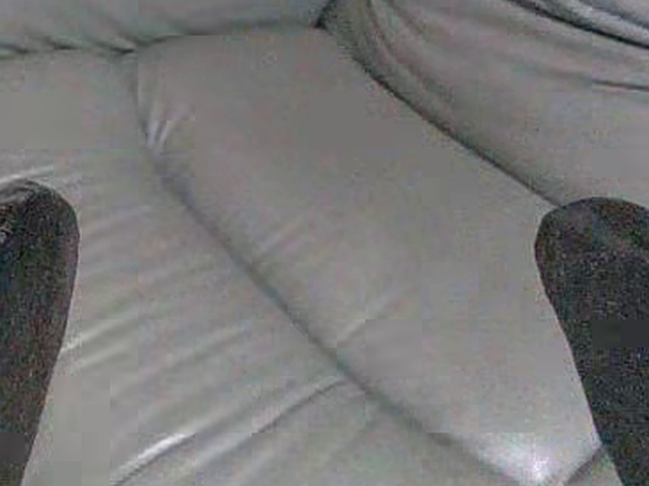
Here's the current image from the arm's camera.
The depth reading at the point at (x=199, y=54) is 744 millimeters.
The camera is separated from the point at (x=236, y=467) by 427 millimeters.
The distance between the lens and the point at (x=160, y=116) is 665 millimeters.
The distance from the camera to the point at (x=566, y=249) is 99 millimeters.
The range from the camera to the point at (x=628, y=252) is 85 millimeters.
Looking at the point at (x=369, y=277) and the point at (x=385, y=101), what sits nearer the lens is the point at (x=369, y=277).
